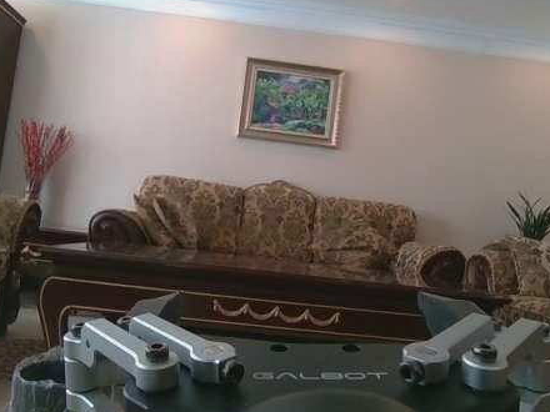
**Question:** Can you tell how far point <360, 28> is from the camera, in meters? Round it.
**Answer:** Point <360, 28> sits about 3.91 meters away.

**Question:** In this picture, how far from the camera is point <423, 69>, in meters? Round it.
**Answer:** The camera is 3.93 meters from point <423, 69>.

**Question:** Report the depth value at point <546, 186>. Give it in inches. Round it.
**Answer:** Looks like 155 inches.

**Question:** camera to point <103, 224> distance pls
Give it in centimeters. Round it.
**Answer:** Roughly 284 centimeters.

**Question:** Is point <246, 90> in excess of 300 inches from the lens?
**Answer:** No.

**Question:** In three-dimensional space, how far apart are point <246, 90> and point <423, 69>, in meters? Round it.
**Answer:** Approximately 1.44 meters.

